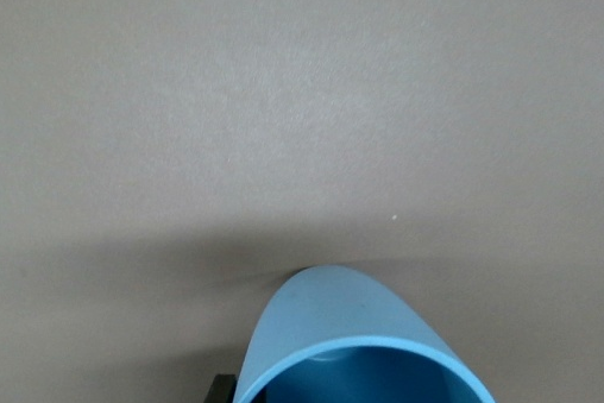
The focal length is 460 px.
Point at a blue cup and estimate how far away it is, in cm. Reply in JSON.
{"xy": [347, 363], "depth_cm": 22.4}
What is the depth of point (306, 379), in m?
0.214
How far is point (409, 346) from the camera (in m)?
0.121
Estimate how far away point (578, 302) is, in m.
0.225
